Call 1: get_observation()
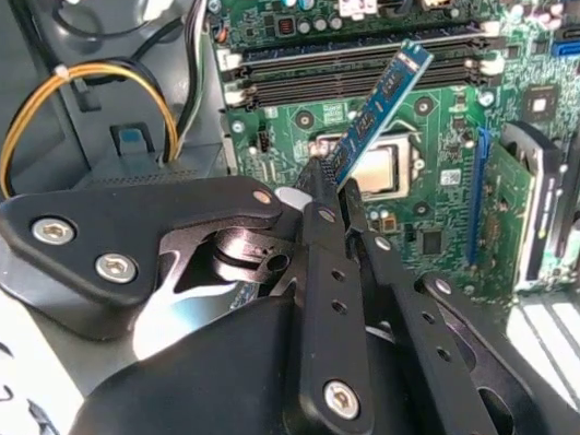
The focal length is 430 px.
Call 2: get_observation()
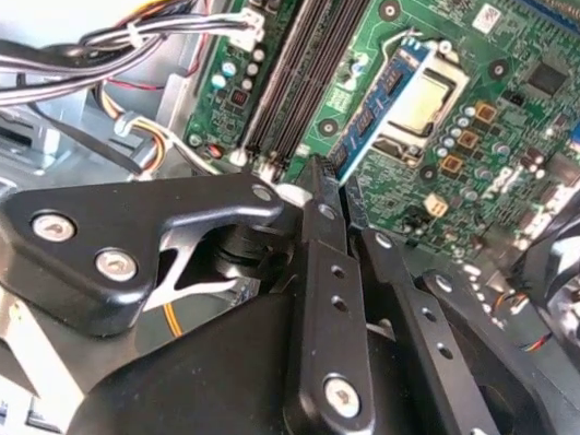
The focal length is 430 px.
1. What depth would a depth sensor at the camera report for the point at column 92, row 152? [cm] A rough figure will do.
23 cm.
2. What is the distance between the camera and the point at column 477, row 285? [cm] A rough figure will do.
32 cm.
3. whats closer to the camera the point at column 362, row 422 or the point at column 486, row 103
The point at column 362, row 422.
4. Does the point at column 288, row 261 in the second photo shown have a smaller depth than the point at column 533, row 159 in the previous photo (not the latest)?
Yes.
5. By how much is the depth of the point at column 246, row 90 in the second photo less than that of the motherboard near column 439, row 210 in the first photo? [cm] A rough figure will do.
5 cm.
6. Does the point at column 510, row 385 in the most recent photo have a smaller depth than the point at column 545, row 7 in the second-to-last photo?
Yes.
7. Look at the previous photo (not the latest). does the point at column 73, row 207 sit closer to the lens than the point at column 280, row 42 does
Yes.
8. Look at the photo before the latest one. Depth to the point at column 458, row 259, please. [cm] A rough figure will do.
33 cm.
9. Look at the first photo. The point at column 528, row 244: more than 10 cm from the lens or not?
Yes.
